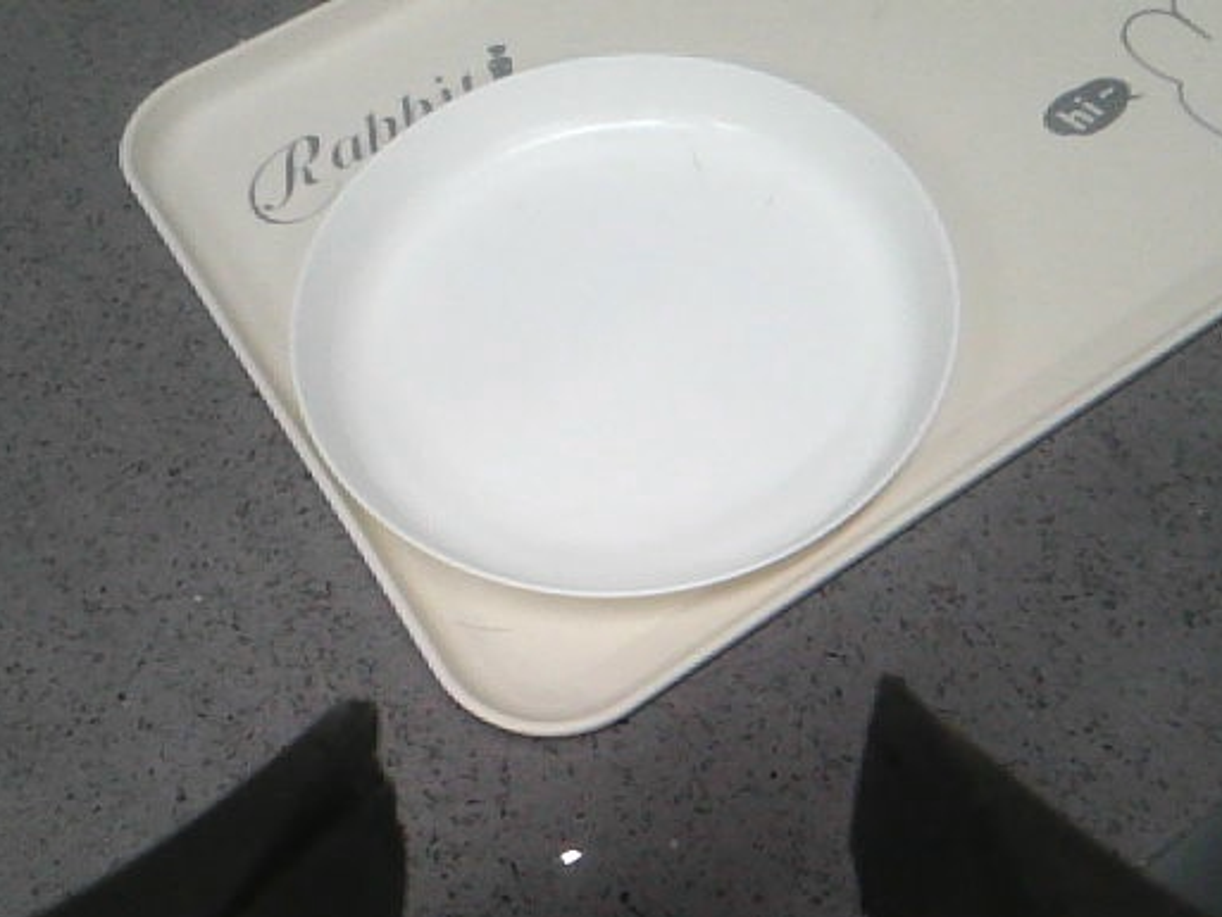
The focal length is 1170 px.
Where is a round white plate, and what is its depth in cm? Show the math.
Pixel: (625, 322)
Endpoints: (291, 326), (956, 326)
Apparent size = 956 - 291 = 665 px
Physical size ≈ 18.1 cm
Depth = focal length · physical size / apparent size = 1170 · 18.1 / 665 = 31.8 cm
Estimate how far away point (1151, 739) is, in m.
0.273
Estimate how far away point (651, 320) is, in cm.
33.7
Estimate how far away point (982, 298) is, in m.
0.334
